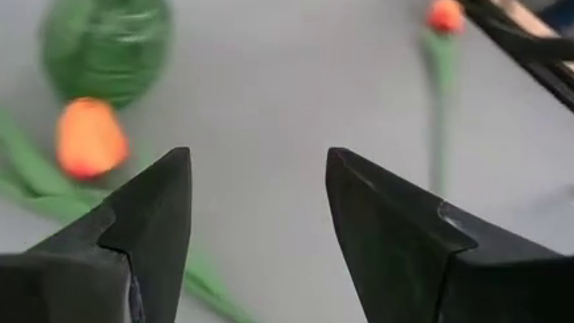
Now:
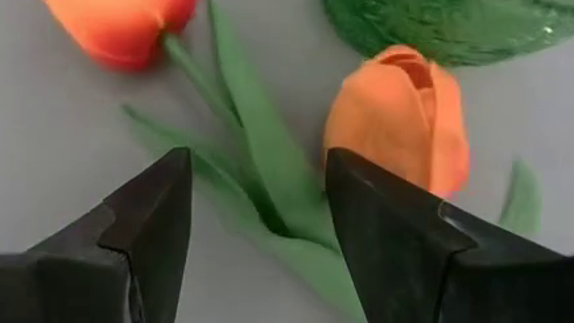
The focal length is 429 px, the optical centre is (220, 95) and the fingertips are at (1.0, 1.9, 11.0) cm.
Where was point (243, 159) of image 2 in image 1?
[16, 173]
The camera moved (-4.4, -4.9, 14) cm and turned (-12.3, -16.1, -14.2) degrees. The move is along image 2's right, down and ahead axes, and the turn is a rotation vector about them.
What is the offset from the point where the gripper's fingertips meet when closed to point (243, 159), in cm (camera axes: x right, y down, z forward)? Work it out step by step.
In image 1: (16, 173)
Lens distortion: small
Corrected for the turn = (16, 173) rotated by (12.3, 16.1, 14.2) degrees = (149, 44)
Disparity in y = 44 - 159 = -115 px
Pixels from centre = 44 - 95 = -51 px
Depth = (focal length * move down - pixels from centre * move ahead) / disparity = (429 * (-4.9) - (-51) * 14) / (-115) = (-2102.1 - (-714)) / (-115) = -1388.1 / (-115) = 12.1 cm
Right of the camera = (x - centre x) * depth / focal length = (243 - 220) * 12.1 / 429 = 0.6 cm
Down from the camera = (y - centre y) * depth / focal length = (159 - 95) * 12.1 / 429 = 1.8 cm
Offset = (right, down, depth) - fingertips = (0.6, 1.8, 12.1) - (1.0, 1.9, 11.0) = (-0.4, -0.1, 1.1) cm
Between the fingers? maybe
